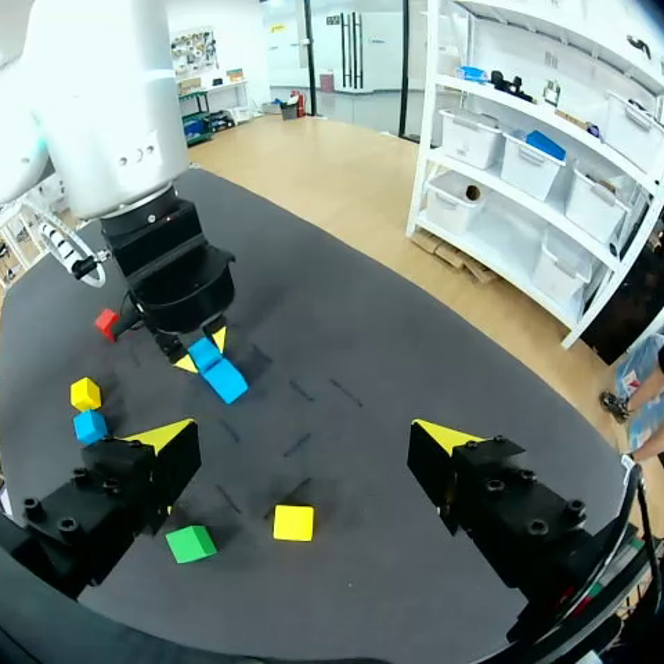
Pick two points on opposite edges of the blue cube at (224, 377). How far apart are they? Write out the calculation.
Real span ≈ 4.0 cm
Opposite edges: (214, 365), (238, 396)
Apparent span = √((238 - 214)² + (396 - 365)²) = 39 px
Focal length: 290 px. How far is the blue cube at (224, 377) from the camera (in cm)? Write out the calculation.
Depth = focal length × real span / apparent span = 290 × 4.0 / 39 = 29.7 cm
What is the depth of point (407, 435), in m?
0.266
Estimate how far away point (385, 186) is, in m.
1.975
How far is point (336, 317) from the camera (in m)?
0.359
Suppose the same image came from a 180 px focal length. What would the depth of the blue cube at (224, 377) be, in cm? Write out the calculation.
Depth = focal length × real span / apparent span = 180 × 4.0 / 39 = 18.5 cm
